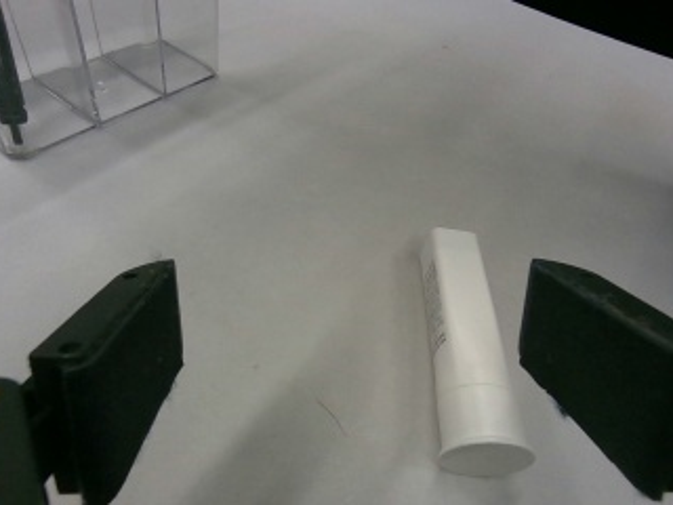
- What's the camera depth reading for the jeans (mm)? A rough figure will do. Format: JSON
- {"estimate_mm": null}
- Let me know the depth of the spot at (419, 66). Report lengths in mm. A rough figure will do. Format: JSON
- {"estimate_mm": 328}
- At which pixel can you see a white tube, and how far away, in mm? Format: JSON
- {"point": [465, 356], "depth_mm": 146}
